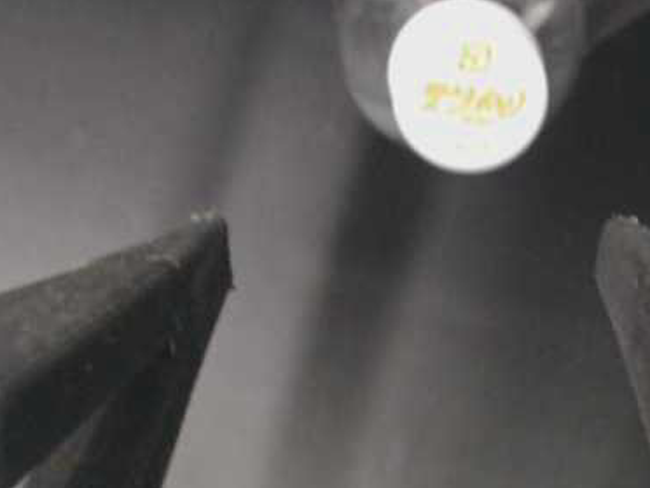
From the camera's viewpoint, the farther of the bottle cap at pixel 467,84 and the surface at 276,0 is the surface at 276,0.
